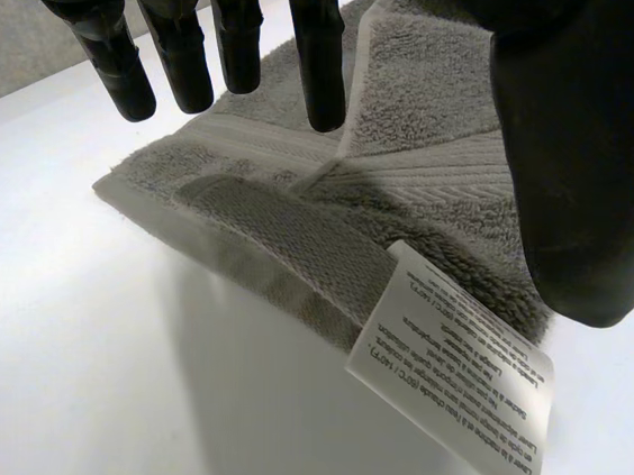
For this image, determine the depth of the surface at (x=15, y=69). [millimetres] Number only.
618
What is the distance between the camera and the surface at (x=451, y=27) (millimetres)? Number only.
227
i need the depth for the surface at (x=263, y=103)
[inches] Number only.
12.6
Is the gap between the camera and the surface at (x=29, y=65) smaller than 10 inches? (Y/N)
N
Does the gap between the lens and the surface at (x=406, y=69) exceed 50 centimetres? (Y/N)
N
